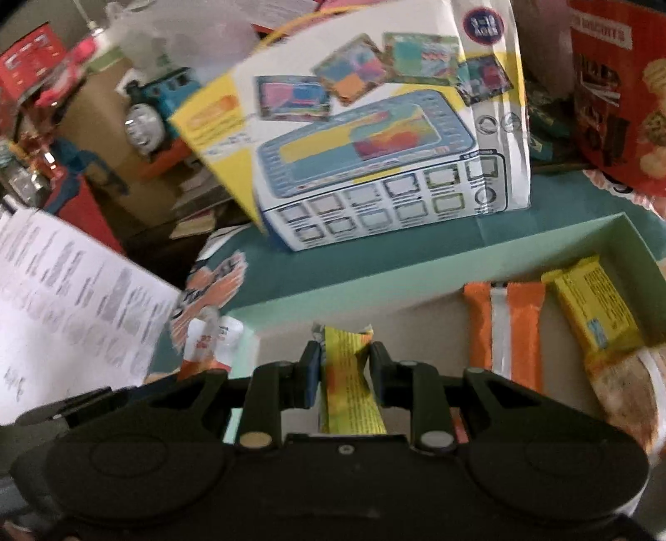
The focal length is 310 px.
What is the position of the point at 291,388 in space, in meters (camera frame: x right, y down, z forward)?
(-0.017, 0.037, 0.095)

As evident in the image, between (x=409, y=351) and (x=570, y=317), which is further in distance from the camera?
(x=409, y=351)

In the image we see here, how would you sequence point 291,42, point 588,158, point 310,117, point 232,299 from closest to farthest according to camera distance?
point 291,42
point 310,117
point 588,158
point 232,299

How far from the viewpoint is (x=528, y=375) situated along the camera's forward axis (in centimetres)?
17.8

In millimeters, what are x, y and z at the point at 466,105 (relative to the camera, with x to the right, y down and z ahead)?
(98, -137, 211)

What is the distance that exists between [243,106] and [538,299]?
0.29 meters

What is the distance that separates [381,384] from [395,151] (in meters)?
0.22

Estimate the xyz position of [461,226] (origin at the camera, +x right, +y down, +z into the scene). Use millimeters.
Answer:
(125, -52, 316)

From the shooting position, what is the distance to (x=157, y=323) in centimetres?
44.3

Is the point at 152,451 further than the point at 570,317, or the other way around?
the point at 570,317

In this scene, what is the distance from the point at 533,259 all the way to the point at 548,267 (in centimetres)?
2.1

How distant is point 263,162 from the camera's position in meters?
0.28

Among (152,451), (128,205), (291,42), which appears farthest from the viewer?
(128,205)

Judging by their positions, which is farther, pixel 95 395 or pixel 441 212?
pixel 441 212

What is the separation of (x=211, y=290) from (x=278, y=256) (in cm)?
11.4

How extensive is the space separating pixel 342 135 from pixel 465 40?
0.441 ft

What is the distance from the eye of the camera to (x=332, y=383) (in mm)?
121

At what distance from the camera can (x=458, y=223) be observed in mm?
319

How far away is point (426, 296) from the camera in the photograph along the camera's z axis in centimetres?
26.2

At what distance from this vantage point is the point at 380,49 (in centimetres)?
18.3

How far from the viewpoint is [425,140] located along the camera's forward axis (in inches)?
9.72

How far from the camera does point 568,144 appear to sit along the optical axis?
0.29m

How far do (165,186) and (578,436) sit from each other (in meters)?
0.71
